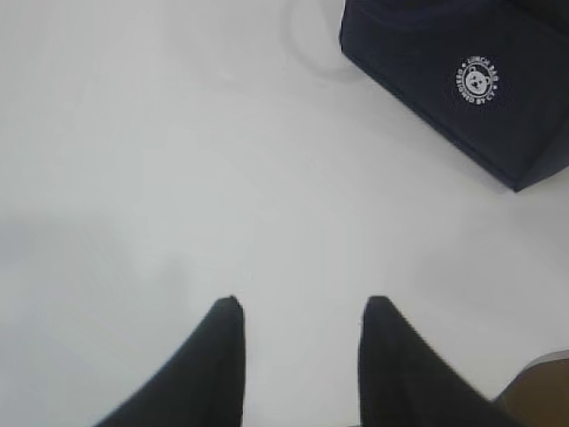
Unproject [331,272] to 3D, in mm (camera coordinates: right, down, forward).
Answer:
(32, 41, 400)

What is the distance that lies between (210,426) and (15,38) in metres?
0.572

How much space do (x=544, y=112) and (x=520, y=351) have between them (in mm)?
156

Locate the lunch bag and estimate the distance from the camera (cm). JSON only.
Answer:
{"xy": [502, 40], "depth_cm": 37.7}

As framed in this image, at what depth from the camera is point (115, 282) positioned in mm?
403

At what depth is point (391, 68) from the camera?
47.8 cm

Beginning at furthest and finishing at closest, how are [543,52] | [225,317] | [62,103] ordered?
[62,103] > [543,52] > [225,317]

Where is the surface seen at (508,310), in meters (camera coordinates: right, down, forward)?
(0.146, 0.063, 0.379)

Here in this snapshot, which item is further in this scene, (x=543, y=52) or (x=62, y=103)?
(x=62, y=103)

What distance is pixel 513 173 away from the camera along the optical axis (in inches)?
16.62

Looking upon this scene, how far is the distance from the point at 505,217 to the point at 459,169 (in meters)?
0.052

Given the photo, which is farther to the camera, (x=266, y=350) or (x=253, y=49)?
(x=253, y=49)

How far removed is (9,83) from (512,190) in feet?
1.439

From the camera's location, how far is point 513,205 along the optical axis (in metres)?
0.425

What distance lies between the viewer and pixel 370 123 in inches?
18.80

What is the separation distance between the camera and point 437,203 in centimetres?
42.9

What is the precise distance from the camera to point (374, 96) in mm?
495

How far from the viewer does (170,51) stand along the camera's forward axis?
53.9 cm
